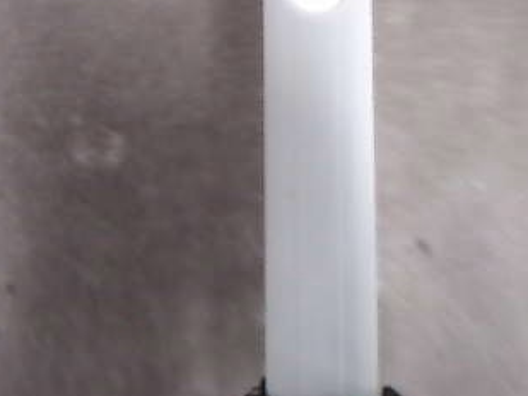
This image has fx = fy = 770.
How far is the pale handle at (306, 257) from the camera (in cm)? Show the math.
True size ≈ 1.7 cm
Edges: (264, 257), (377, 257)
Apparent size = 377 − 264 = 113 px
Distance = focal length × true size / apparent size = 770 × 1.7 / 113 = 11.6 cm
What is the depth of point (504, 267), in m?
0.245
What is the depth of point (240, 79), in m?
0.237
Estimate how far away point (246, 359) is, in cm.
21.4
